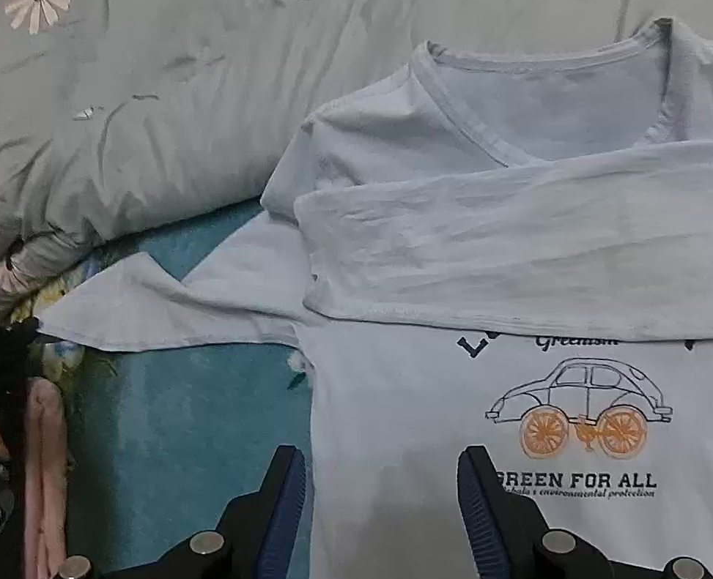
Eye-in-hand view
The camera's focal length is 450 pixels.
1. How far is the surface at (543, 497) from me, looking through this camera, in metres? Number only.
0.204
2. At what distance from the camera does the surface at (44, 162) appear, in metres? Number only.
0.436
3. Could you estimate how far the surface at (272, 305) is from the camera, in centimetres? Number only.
32.4
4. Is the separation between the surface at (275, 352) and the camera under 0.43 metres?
yep
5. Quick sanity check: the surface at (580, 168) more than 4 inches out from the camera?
yep
